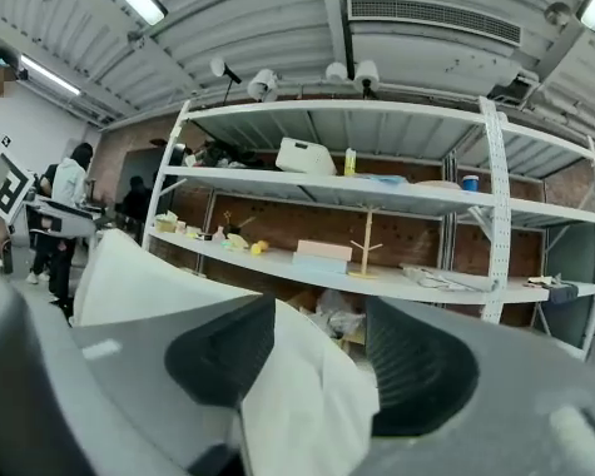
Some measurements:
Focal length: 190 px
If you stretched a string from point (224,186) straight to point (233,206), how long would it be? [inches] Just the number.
15.5

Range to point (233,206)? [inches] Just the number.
65.5

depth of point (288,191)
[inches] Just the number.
44.6

